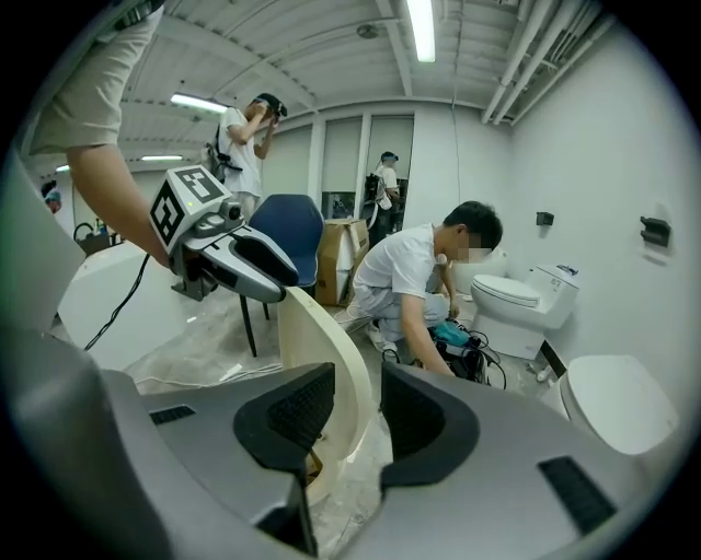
### I want to know how far the spot at pixel <230, 167> is from the camera.
2.9 feet, roughly.

### How far off is the spot at pixel <405, 188> from whoever took this picture?
Around 8.5 feet.

### i need the depth for the spot at pixel <437, 137>
That's 6.7 feet.

### depth of the spot at pixel <335, 241>
3.7 feet or so.

